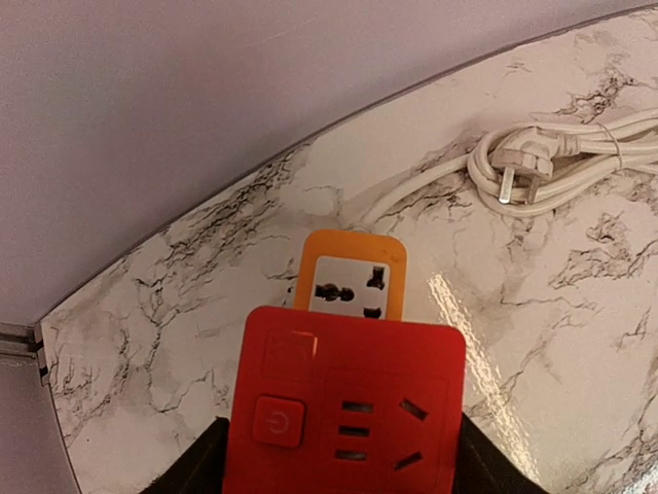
Compute the depth of the surface at (63, 265) in camera coordinates.
0.232 m

So is the counter at (555, 309) further from the camera than 0.1 m, would you say? Yes or no?
yes

Is it more than 0.11 m from the camera to the orange socket block at (352, 270)? Yes or no?
yes

Is the surface at (280, 86) less than 0.3 m away from where the picture was taken? Yes or no?
yes

Tell me the distance from the viewpoint to the surface at (476, 100).
0.212 m

Quick one: depth of the surface at (360, 227)?
0.206 m

